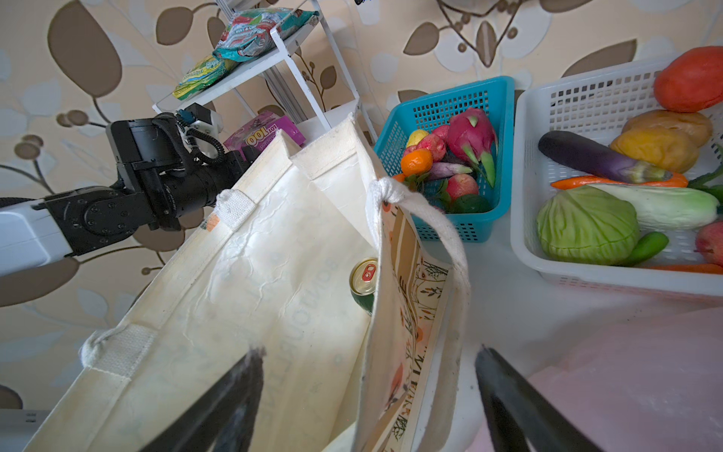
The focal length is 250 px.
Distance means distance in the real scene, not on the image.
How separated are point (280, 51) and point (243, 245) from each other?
26.2 centimetres

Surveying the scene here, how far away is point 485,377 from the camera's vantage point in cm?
7.9

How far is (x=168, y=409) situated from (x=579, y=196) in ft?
1.524

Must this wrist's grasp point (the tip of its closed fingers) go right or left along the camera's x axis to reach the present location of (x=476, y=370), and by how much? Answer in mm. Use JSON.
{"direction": "right", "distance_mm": 38}

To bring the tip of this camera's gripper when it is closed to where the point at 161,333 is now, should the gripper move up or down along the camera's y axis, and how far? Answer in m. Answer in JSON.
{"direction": "down", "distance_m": 0.047}

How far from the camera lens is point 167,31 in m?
0.579

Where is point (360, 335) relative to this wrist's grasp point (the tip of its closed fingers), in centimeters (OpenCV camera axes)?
(-1.4, 11.4, 29.0)

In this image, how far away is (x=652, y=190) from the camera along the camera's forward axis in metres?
0.303

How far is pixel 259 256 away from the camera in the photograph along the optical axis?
1.011ft

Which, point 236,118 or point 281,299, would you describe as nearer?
point 281,299

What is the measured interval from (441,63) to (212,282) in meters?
0.562

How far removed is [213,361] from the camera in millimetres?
251

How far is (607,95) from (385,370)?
534 mm

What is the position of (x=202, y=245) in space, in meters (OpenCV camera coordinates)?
(-0.185, 0.026, 0.278)

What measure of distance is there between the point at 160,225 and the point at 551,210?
49.8cm

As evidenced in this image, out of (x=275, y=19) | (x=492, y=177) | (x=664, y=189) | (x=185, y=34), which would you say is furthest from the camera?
(x=185, y=34)

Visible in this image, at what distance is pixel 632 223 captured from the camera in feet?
0.906

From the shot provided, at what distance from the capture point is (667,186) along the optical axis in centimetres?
30.5

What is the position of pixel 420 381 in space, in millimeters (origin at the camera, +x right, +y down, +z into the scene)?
(66, 202, 339)

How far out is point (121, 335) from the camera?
21.2cm

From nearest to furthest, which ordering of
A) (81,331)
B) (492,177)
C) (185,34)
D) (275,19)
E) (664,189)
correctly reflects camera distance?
(664,189) < (275,19) < (492,177) < (81,331) < (185,34)

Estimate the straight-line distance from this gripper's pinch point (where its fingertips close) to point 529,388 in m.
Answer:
0.052

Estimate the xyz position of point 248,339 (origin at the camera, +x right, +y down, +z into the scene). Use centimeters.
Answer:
(-14.1, 12.9, 29.0)

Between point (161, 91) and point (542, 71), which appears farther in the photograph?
point (161, 91)

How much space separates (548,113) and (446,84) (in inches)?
8.51

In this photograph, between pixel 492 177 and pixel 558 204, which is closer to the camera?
pixel 558 204

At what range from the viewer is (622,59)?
0.412 meters
